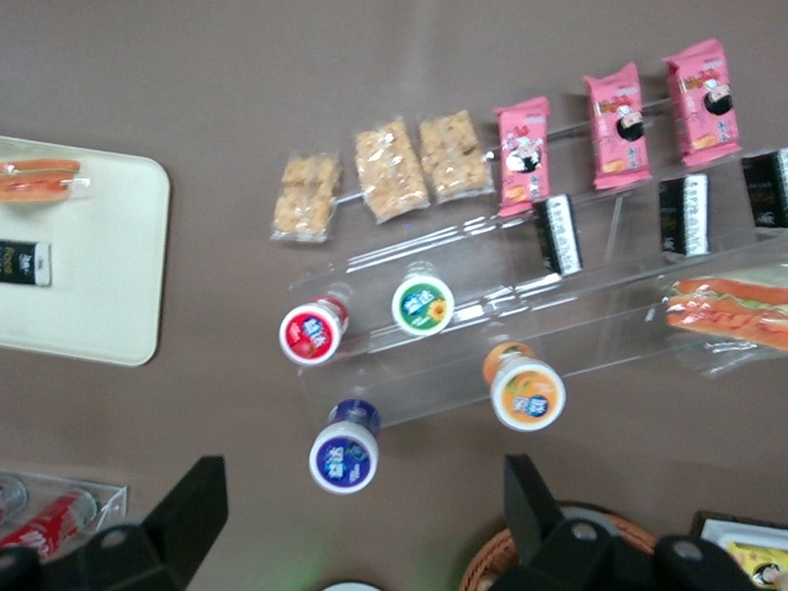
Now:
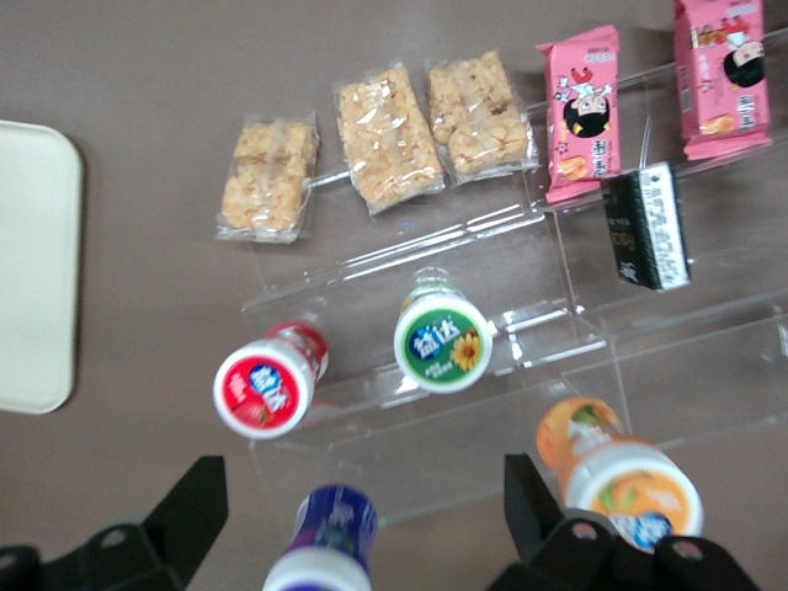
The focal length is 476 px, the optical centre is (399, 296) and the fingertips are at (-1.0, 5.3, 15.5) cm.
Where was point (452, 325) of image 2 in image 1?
[429, 293]
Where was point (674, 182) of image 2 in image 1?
[570, 206]
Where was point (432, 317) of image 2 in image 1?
[417, 288]
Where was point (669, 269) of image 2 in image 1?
[568, 261]
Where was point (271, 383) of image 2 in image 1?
[316, 329]
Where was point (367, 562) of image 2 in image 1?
[375, 435]
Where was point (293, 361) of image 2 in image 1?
[330, 315]
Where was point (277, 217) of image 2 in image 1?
[314, 224]
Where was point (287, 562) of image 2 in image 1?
[327, 429]
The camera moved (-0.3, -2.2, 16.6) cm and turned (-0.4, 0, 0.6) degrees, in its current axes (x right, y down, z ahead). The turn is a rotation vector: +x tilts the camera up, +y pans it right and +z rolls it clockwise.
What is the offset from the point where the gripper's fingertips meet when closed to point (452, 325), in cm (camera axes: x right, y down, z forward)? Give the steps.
Same point in image 1: (429, 293)
Lens distortion: small
Corrected for the turn = (429, 293) rotated by (0.4, 0, -0.6) degrees = (429, 289)
Parallax in y = 289 − 325 = -36 px
Pixels from centre = 289 − 296 = -7 px
Depth = (focal length × move down − pixels from centre × move ahead) / parallax = (476 × (-2.2) − (-7) × 16.6) / (-36) = (-1047.2 − (-116.2)) / (-36) = -931 / (-36) = 25.9 cm
Right of the camera = (x − centre x) × depth / focal length = (452 − 399) × 25.9 / 476 = 2.9 cm
Down from the camera = (y − centre y) × depth / focal length = (325 − 296) × 25.9 / 476 = 1.6 cm
From the fingertips = (right, down, depth) − fingertips = (2.9, 1.6, 25.9) − (-1.0, 5.3, 15.5) = (3.9, -3.7, 10.4) cm
Would closing now pinch that exact spot? no
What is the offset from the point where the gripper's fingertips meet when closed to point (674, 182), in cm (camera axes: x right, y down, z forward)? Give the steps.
Same point in image 1: (570, 206)
Lens distortion: small
Corrected for the turn = (570, 206) rotated by (0.4, 0, -0.6) degrees = (569, 201)
Parallax in x = 569 − 674 = -105 px
Pixels from centre = 569 − 399 = 170 px
Depth = (focal length × move right − pixels from centre × move ahead) / parallax = (476 × (-0.3) − 170 × 16.6) / (-105) = (-142.8 − 2822) / (-105) = -2964.8 / (-105) = 28.2 cm
Right of the camera ≈ 16.5 cm
Down from the camera ≈ -6.8 cm
From the fingertips = (right, down, depth) − fingertips = (16.5, -6.8, 28.2) − (-1.0, 5.3, 15.5) = (17.5, -12.1, 12.7) cm
Would closing now pinch that exact spot? no
